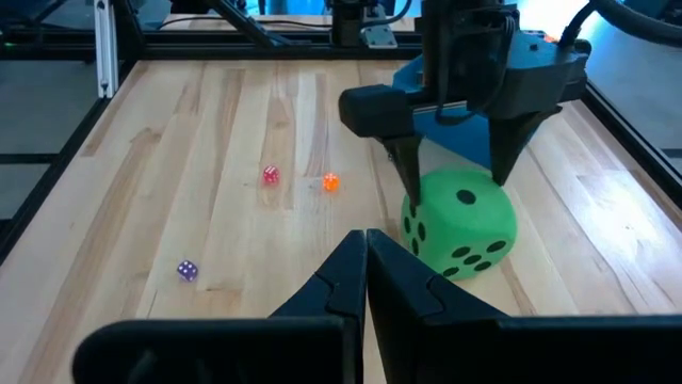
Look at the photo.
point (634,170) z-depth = 44.1cm
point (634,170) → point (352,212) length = 37.4cm
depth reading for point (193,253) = 34.0cm
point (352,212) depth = 38.1cm
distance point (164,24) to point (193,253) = 53.7cm
